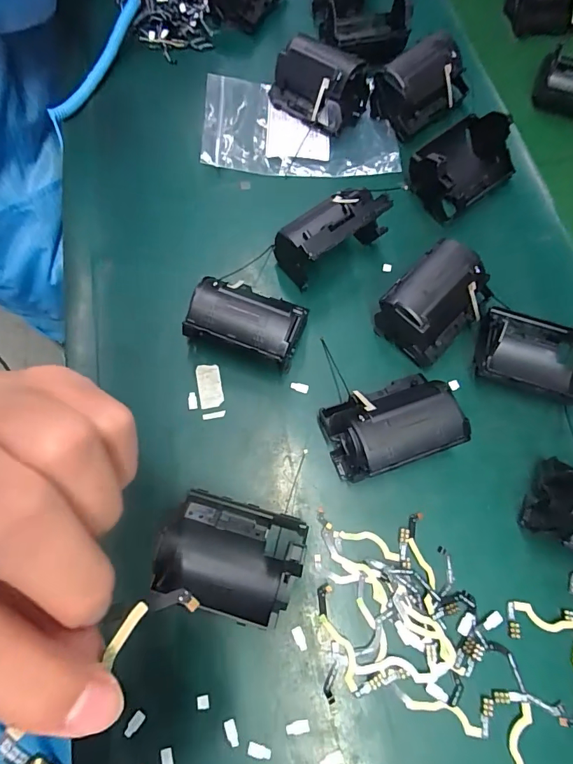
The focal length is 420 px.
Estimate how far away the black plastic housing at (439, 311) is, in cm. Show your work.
Edge pixels: (390, 343), (479, 257)
Real size: about 7.9 cm
Size in the image = sqrt((479 - 390)^2 + (343 - 257)^2) = 124 px
Distance from the camera = focal length * real size / size in the image = 420 * 7.9 / 124 = 26.8 cm
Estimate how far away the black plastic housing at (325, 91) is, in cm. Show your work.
Edge pixels: (276, 62), (366, 107)
Real size: about 8.1 cm
Size in the image = sqrt((366 - 276)^2 + (107 - 62)^2) = 101 px
Distance from the camera = focal length * real size / size in the image = 420 * 8.1 / 101 = 33.7 cm
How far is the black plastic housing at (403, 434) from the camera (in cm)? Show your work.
Edge pixels: (330, 456), (460, 407)
Real size: about 8.0 cm
Size in the image = sqrt((460 - 330)^2 + (456 - 407)^2) = 139 px
Distance from the camera = focal length * real size / size in the image = 420 * 8.0 / 139 = 24.2 cm
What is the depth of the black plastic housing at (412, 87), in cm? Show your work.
Edge pixels: (371, 116), (461, 54)
Real size: about 8.6 cm
Size in the image = sqrt((461 - 371)^2 + (116 - 54)^2) = 109 px
Distance from the camera = focal length * real size / size in the image = 420 * 8.6 / 109 = 33.1 cm
